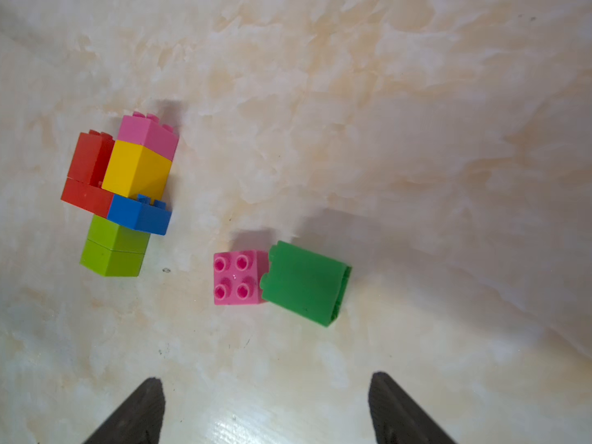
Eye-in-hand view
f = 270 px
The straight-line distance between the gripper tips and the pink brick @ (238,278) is 8.5 centimetres.
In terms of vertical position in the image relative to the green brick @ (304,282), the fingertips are further down.
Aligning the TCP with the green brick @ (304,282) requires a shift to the right.
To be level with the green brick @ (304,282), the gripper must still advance 5.7 centimetres.
